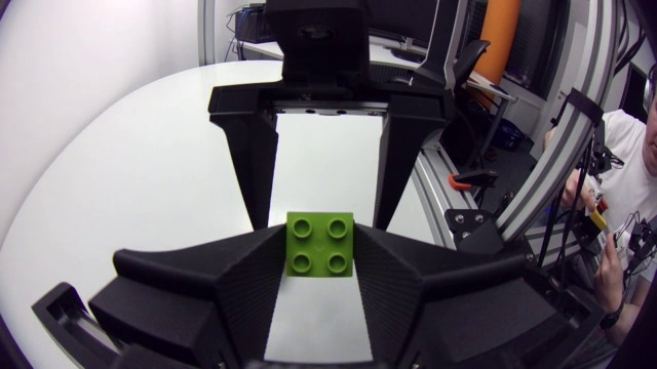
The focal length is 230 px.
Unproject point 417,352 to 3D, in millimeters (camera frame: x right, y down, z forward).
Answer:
(21, 40, 35)

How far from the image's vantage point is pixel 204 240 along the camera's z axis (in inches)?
10.18

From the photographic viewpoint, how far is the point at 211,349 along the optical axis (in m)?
0.031

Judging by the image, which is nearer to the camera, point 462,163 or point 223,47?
point 223,47

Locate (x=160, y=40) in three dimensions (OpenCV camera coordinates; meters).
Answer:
(-0.683, -0.550, 0.734)

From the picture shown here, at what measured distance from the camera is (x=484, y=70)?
1546mm

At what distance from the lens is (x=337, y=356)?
17.3 centimetres

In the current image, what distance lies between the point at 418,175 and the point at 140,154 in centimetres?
52.9

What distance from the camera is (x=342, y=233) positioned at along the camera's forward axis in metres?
0.105

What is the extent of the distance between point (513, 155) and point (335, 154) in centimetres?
283.1

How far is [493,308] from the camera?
3.0 centimetres

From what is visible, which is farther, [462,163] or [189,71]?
[462,163]

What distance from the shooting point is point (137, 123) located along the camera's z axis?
450 mm

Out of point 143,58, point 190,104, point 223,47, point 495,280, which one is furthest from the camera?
point 223,47

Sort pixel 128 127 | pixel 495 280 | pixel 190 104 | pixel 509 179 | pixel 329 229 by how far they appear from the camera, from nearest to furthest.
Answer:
pixel 495 280
pixel 329 229
pixel 128 127
pixel 190 104
pixel 509 179

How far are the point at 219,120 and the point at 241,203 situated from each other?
20.6 cm

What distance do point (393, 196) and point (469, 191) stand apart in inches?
11.31

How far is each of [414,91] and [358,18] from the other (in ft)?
0.207

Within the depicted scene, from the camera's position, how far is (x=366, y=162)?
0.419m

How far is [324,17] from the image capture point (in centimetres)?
8.4

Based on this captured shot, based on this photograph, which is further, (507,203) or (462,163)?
(462,163)

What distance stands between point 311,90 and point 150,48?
3.229 feet

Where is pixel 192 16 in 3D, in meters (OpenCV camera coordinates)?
(-0.660, -0.792, 0.913)
